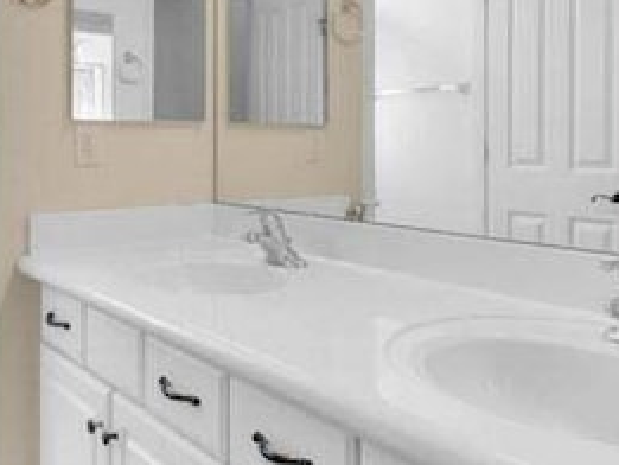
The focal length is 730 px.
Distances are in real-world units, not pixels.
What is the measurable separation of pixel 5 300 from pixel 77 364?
0.33 meters

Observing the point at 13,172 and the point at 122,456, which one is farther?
the point at 13,172

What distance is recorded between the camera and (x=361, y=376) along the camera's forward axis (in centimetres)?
88

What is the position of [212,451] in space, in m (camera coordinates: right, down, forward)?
(-0.14, 0.32, 1.15)

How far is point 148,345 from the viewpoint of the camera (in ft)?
4.32

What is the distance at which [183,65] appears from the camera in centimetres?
204

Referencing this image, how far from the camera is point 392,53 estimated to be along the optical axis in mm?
1612

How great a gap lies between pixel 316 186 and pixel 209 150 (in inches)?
16.9

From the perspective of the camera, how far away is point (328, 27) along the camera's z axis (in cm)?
181

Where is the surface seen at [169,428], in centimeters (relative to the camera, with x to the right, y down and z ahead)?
(-23, 32, 127)

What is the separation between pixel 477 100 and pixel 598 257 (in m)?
0.40

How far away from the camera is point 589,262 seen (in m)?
1.21

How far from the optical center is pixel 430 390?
83 cm

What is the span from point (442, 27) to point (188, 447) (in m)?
0.94

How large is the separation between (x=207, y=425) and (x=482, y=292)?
553 mm

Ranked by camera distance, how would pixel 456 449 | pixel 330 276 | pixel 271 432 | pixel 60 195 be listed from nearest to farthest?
pixel 456 449 < pixel 271 432 < pixel 330 276 < pixel 60 195

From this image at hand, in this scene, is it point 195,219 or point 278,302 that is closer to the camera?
point 278,302

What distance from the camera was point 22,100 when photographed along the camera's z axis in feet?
5.87

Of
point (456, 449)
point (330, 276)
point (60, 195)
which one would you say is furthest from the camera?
point (60, 195)

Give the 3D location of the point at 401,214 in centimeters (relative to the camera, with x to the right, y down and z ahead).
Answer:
(21, -4, 160)

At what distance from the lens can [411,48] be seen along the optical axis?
5.13ft

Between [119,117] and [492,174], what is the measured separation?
1.03 m

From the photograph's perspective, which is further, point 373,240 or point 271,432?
point 373,240
